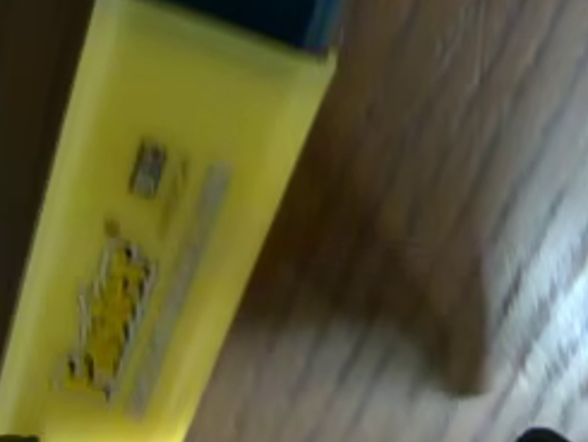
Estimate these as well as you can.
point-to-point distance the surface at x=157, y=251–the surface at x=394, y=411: 5 centimeters.
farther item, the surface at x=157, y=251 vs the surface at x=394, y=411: The surface at x=394, y=411.
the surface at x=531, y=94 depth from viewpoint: 9 centimeters.
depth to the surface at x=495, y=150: 10 centimeters.
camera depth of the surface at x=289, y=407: 11 centimeters.
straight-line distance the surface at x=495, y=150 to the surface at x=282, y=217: 3 centimeters.
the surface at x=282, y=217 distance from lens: 10 centimeters.
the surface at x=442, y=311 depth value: 10 centimeters.
